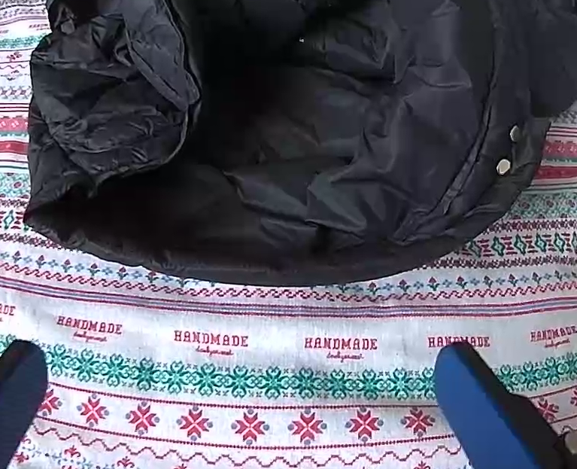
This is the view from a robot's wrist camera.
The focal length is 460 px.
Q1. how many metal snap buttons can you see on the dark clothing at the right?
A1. two

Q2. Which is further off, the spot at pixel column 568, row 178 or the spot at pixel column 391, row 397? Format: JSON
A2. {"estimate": "spot at pixel column 568, row 178"}

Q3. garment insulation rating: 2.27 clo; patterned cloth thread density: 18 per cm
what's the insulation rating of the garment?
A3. 2.27 clo

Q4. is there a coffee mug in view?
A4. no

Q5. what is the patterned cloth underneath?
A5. the patterned cloth is under a black jacket.

